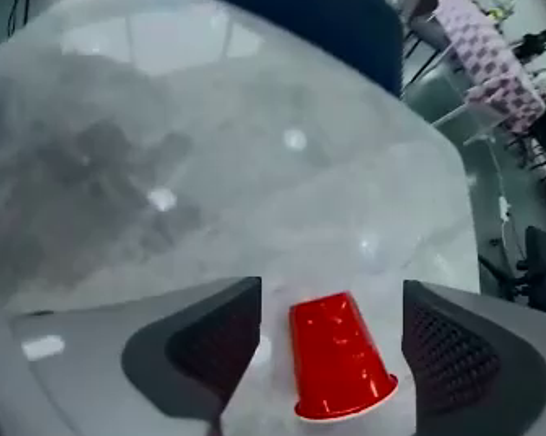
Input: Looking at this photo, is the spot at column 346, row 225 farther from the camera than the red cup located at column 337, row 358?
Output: yep
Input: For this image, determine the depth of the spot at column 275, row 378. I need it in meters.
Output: Roughly 0.191 m from the viewpoint.
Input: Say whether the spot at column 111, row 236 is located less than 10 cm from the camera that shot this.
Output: nope
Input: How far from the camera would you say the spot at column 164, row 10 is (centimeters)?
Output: Somewhere near 23.3 cm.
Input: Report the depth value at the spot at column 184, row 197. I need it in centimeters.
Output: Close to 20.2 cm.
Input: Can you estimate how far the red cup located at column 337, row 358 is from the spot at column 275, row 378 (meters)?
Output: That's roughly 0.064 m.
